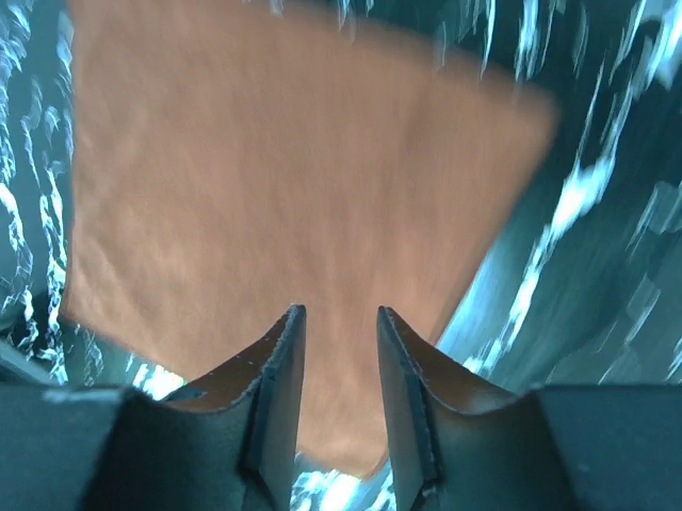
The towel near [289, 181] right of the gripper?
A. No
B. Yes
A
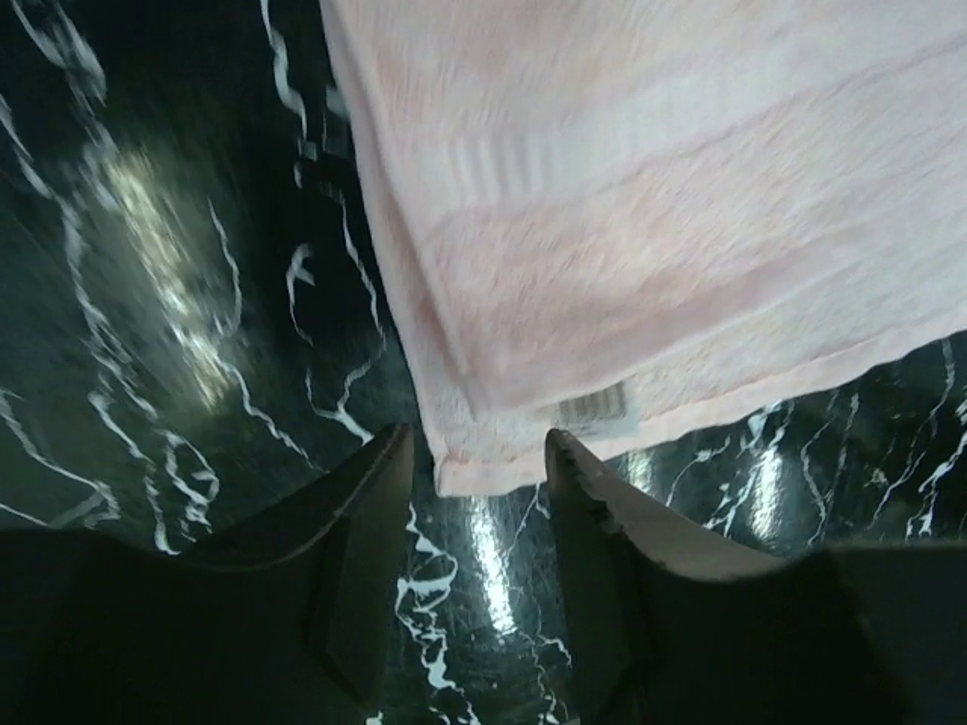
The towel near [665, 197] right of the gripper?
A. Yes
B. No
A
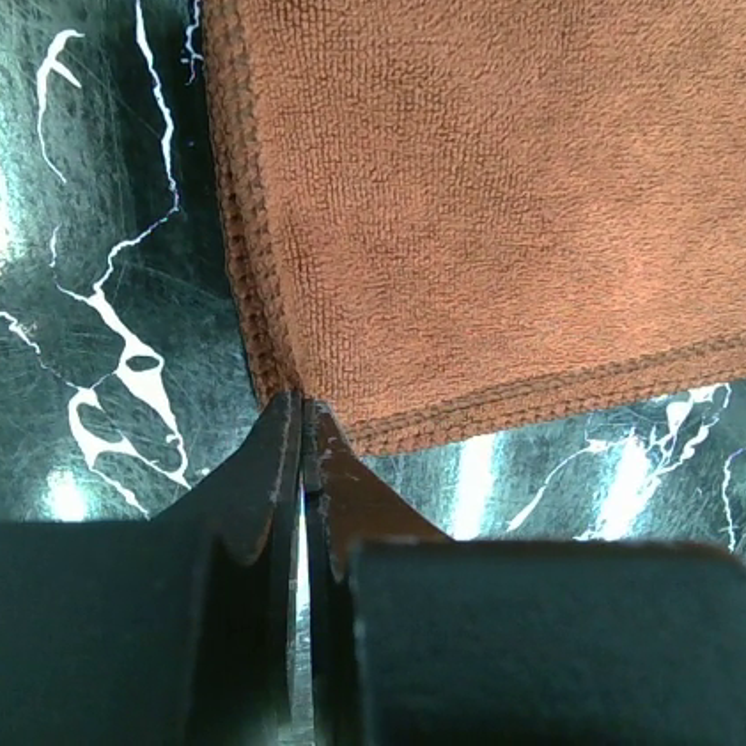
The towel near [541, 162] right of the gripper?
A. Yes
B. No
A
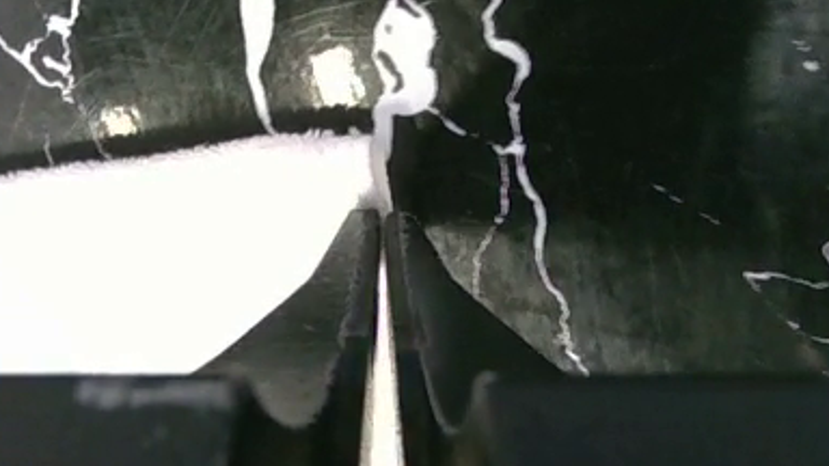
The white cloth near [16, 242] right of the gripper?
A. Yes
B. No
B
